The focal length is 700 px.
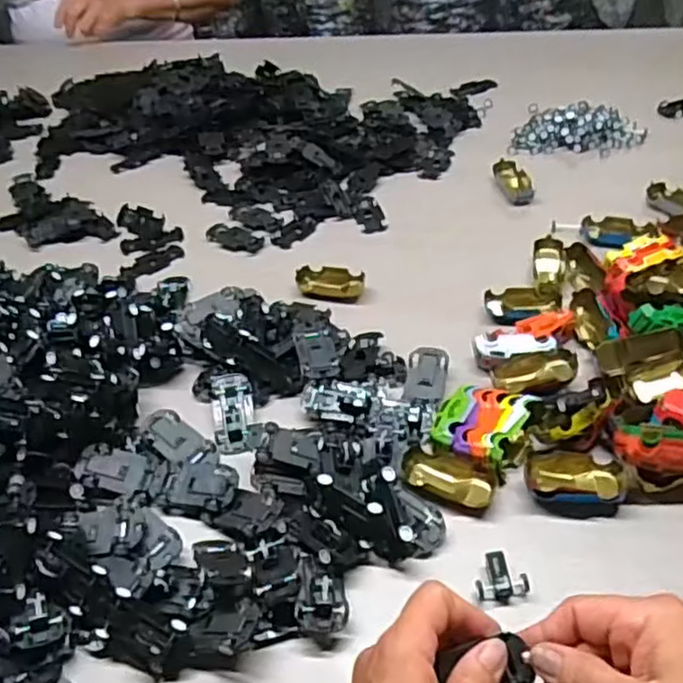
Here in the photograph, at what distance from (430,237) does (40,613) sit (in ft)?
1.555

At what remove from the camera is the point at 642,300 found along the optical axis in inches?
21.76

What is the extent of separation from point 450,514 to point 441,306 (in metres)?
0.210

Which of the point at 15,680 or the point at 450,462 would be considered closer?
the point at 15,680

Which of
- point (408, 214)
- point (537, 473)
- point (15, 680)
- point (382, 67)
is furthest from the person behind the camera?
point (382, 67)

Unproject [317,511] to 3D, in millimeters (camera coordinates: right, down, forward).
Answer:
(-16, 111, 456)

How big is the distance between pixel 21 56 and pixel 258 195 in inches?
31.60

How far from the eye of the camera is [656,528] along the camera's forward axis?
452 mm

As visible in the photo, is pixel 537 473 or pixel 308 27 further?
pixel 308 27

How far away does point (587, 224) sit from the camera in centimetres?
67.3

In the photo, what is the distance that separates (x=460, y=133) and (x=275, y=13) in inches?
65.56

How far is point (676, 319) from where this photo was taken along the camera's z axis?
1.760ft

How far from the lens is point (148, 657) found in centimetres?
39.7

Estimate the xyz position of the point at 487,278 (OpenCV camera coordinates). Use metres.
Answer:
(0.133, -0.057, 0.640)

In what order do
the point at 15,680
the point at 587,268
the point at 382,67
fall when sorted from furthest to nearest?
the point at 382,67 > the point at 587,268 > the point at 15,680

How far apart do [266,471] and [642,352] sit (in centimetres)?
30.0

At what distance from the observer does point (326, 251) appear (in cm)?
69.3

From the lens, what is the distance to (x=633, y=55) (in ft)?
3.145

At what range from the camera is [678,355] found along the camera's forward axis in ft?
1.698

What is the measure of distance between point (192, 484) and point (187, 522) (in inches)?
0.99

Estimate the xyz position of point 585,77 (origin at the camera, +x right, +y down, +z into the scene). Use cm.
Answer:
(32.2, -34.8, 92.2)

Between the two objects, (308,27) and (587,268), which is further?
(308,27)

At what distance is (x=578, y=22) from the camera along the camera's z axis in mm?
2078
